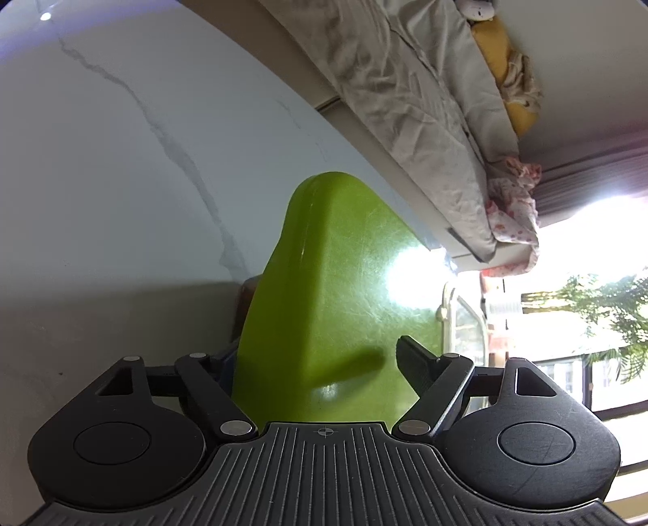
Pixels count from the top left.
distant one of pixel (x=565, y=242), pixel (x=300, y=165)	Pixel (x=565, y=242)
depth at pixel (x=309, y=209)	13.3 cm
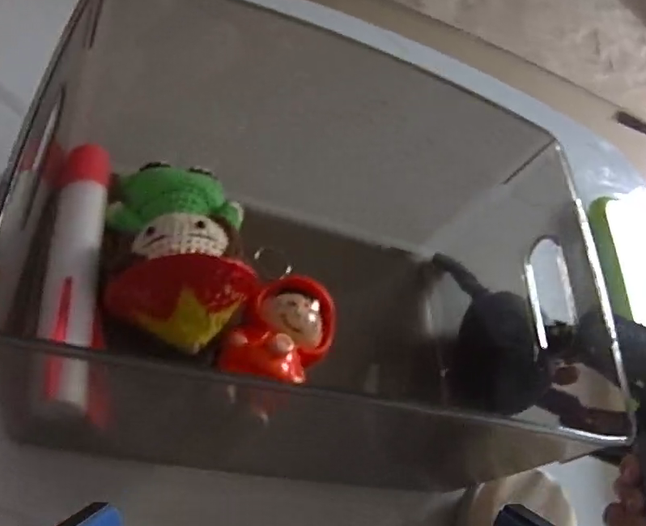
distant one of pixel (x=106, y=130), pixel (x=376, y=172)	Pixel (x=376, y=172)
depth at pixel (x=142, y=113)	35.3 cm
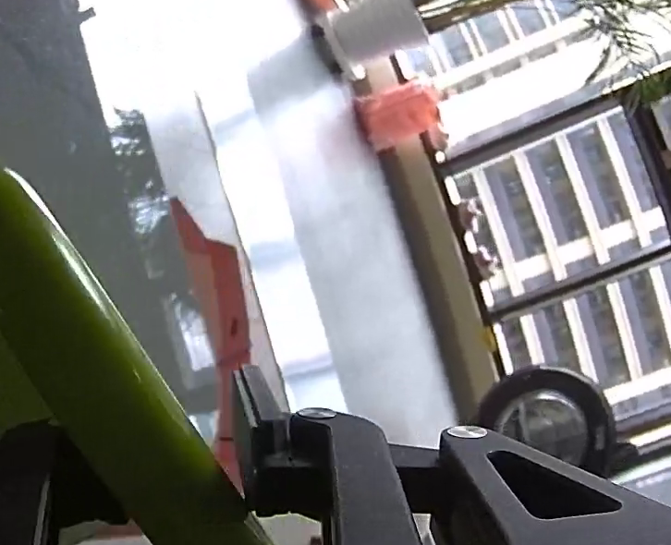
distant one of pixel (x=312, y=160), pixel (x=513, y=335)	Pixel (x=513, y=335)
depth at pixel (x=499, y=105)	276.6 cm
